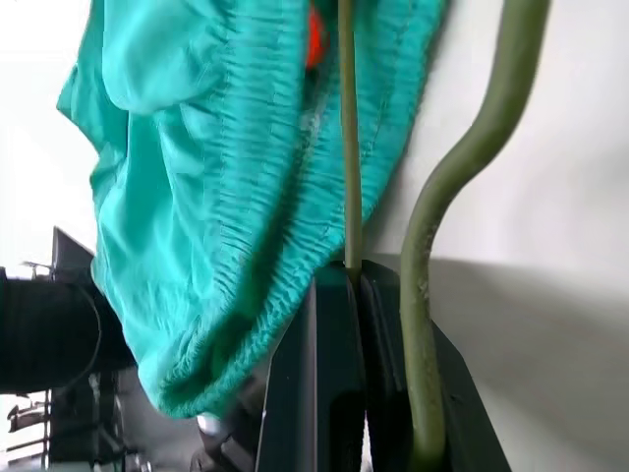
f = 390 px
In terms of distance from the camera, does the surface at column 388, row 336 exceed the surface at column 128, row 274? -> nope
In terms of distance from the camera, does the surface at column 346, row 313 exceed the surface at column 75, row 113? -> nope
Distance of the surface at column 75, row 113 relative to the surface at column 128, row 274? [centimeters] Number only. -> 12.3
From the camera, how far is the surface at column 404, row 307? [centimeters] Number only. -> 5.9
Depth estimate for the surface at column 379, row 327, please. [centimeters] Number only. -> 6.5
